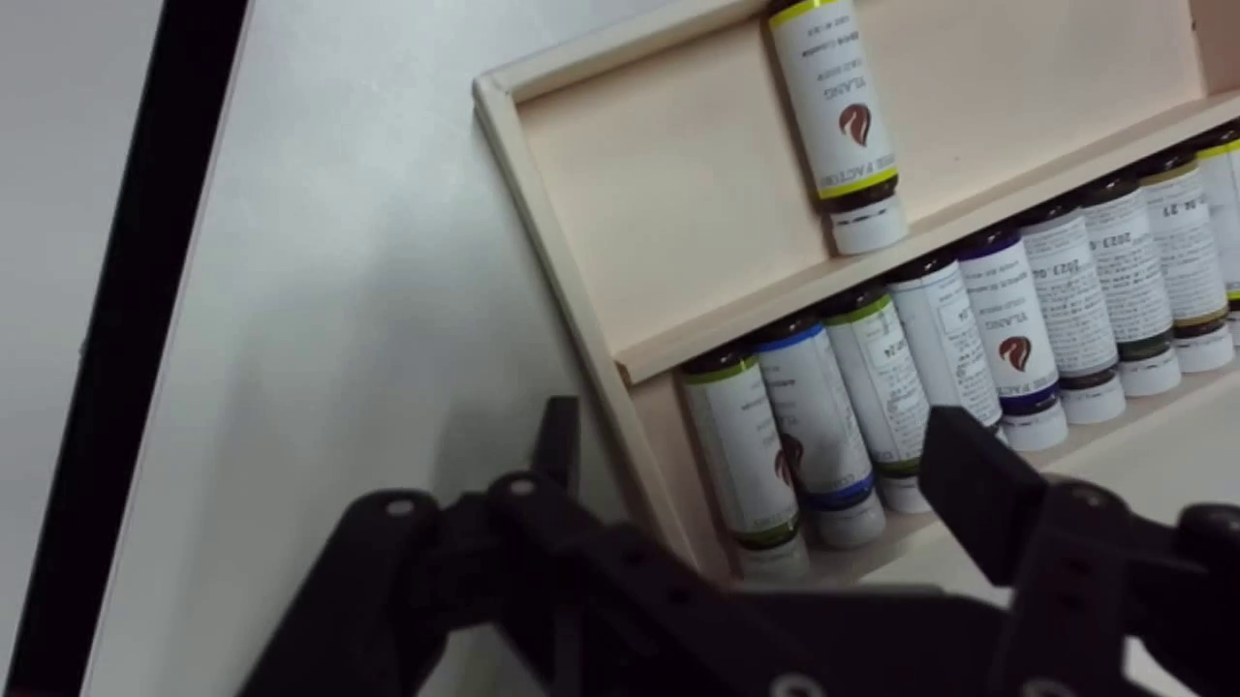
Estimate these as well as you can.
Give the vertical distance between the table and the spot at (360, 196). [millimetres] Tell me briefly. Its height is 0 mm.
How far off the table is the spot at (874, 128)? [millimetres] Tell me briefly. It's 26 mm up.
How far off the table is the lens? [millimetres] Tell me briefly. It's 225 mm up.
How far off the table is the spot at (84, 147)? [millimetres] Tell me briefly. Its height is 0 mm.
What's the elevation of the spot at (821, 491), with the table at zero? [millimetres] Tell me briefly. It's 25 mm up.
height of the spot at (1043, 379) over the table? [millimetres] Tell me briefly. It's 24 mm up.
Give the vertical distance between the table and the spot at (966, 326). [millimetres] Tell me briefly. Its height is 24 mm.
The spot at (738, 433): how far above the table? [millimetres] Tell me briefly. Its height is 20 mm.
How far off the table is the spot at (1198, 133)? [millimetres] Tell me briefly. It's 24 mm up.
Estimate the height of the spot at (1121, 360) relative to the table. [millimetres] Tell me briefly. Its height is 19 mm.
